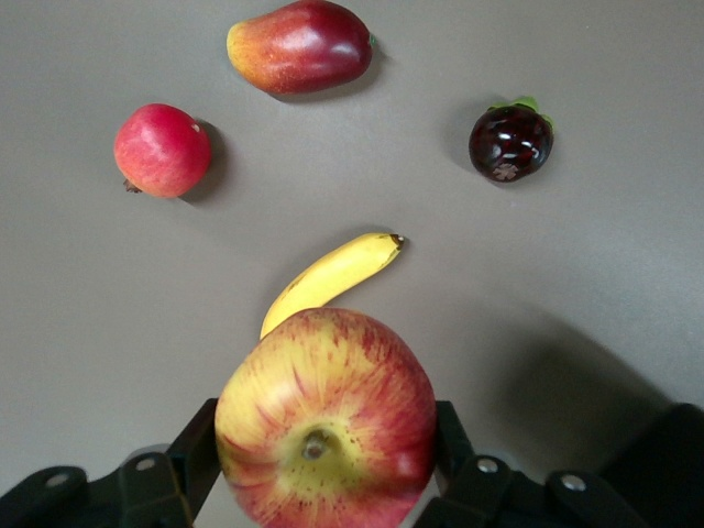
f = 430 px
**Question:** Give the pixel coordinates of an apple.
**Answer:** (327, 424)

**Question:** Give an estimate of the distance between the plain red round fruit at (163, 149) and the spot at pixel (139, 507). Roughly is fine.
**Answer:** 13 inches

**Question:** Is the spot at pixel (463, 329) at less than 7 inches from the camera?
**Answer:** no

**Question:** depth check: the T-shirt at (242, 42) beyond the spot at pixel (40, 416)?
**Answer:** I can't find the T-shirt in this picture.

